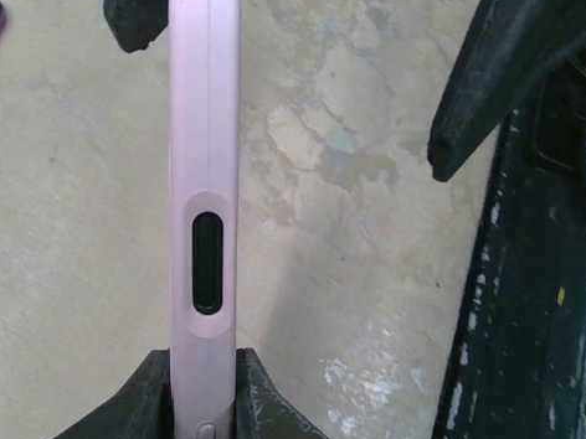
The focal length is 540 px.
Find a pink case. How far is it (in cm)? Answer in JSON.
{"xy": [199, 110], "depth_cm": 8.8}
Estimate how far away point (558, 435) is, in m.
0.250
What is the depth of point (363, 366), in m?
0.256
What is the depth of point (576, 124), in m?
0.321
